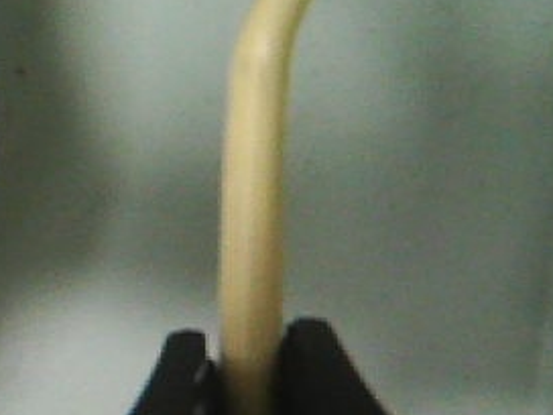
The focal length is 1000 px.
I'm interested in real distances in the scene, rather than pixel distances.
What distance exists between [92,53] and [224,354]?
75 mm

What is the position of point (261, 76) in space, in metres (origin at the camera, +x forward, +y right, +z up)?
(0.109, -0.002, 0.014)

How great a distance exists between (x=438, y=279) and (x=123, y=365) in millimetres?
55

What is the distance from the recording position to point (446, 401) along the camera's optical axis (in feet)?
0.569

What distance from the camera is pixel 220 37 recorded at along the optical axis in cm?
16.4

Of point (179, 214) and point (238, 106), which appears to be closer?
point (238, 106)

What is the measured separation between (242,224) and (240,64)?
0.018 m

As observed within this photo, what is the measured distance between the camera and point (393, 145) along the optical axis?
0.548 ft

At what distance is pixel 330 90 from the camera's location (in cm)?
16.6

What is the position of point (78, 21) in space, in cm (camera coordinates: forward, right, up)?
(16.3, -3.3, 3.1)

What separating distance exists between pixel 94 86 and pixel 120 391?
2.04 inches

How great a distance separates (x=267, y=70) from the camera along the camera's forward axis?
10.9 cm

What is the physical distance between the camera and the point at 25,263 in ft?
0.552

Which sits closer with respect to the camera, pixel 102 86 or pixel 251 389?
pixel 251 389

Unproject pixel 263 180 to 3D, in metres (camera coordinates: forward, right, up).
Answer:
(0.109, -0.001, 0.003)

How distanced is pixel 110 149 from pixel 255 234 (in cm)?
6.4

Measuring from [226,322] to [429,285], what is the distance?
2.70 inches

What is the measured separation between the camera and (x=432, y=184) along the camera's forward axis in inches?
6.62

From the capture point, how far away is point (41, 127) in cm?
16.5

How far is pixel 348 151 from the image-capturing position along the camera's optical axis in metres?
0.167

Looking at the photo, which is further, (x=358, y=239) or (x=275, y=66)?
(x=358, y=239)
